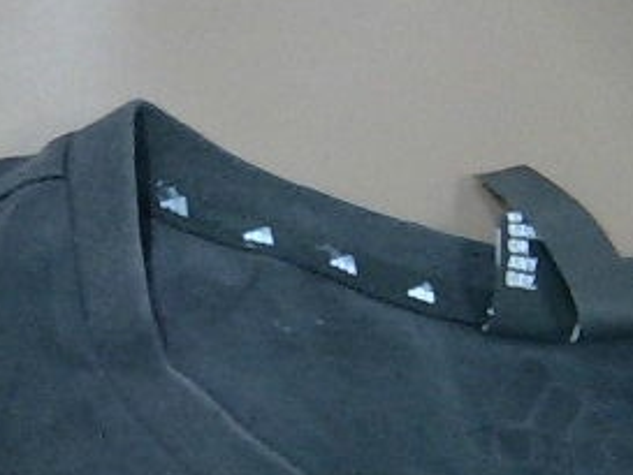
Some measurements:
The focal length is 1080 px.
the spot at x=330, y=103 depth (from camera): 29.7 cm
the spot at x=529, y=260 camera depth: 27.0 cm
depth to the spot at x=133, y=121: 24.9 cm
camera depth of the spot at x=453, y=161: 29.7 cm
